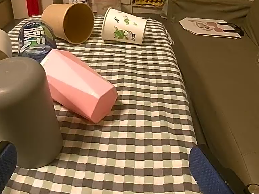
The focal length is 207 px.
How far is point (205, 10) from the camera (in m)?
1.080
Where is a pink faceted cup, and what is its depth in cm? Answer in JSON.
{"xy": [80, 89], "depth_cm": 23.5}
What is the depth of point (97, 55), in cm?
38.8
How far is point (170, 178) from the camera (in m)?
0.189
